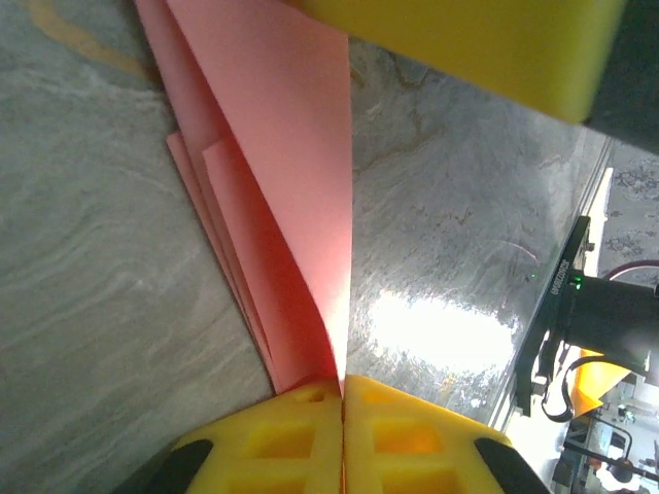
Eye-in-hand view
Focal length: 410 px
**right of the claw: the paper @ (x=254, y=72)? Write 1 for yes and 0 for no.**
0

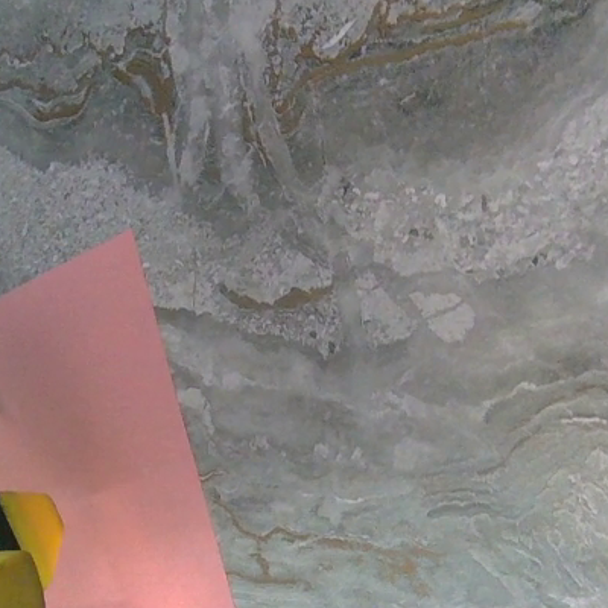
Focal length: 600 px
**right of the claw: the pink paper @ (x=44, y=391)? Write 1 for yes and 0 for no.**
0

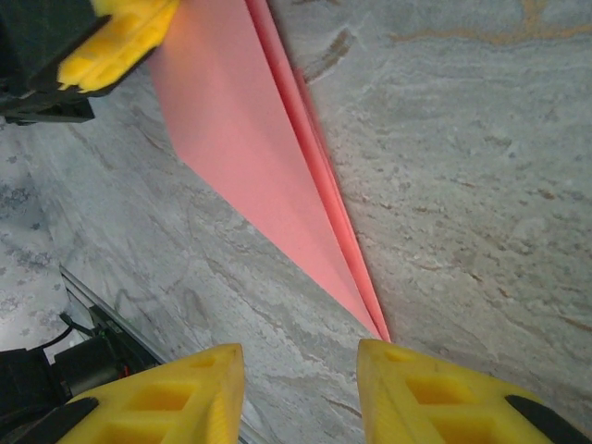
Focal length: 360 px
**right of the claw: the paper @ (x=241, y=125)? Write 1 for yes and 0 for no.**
0

